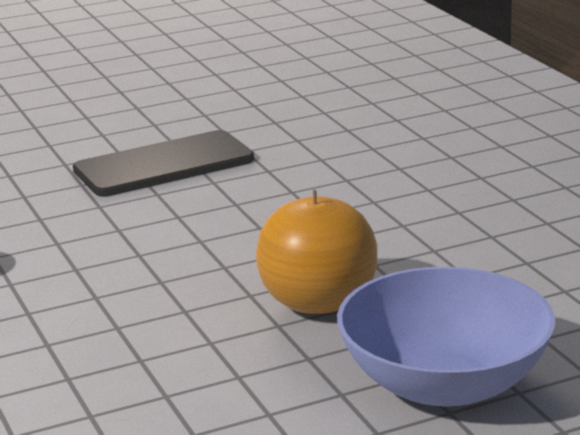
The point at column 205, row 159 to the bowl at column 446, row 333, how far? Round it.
around 14 inches

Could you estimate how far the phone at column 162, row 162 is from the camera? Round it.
around 50 inches

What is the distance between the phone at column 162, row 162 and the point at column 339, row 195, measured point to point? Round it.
around 6 inches

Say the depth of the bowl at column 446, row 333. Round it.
around 39 inches

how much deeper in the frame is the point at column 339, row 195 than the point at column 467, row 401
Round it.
around 12 inches

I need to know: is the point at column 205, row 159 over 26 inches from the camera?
yes

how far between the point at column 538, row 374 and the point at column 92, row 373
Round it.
around 11 inches

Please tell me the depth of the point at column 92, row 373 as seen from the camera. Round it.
around 38 inches

